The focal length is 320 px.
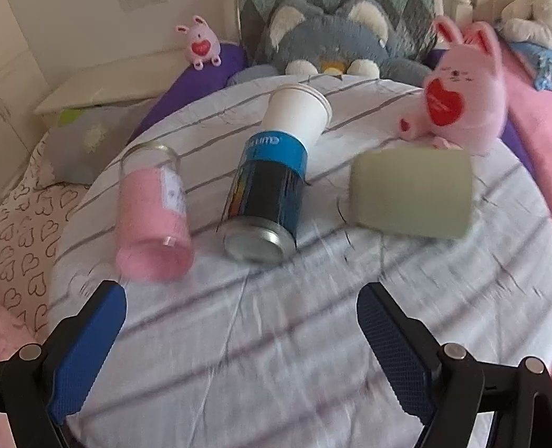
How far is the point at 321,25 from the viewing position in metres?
0.776

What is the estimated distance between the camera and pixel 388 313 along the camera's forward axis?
0.315ft

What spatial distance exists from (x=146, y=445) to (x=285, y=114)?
1.036ft

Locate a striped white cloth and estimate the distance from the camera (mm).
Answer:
[299, 365], 215 mm

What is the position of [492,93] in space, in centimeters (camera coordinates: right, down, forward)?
(22.6, -12.6, 25.7)

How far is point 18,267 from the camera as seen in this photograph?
0.830 metres

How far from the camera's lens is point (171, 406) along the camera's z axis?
0.201 m

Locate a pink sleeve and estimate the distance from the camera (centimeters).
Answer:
(154,221), 23.9 centimeters

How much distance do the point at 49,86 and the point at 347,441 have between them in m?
2.241

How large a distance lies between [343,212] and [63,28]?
1797 mm

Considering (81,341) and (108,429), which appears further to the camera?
(108,429)

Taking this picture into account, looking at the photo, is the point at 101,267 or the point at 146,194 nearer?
the point at 146,194

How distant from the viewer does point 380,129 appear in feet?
1.188

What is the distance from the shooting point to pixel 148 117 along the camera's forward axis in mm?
722

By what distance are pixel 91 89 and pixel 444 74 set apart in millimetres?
1421

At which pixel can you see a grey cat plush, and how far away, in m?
(330, 45), 0.788 m

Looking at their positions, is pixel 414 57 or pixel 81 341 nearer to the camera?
pixel 81 341

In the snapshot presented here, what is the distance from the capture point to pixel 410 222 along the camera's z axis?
0.805 ft

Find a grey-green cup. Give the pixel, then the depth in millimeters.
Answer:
(412, 192), 229 millimeters

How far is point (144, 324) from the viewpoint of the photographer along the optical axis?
0.801 ft

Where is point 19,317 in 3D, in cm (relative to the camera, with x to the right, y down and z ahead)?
(-74.7, 29.9, 71.4)

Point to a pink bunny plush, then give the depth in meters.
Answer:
(461,97), 0.275 meters
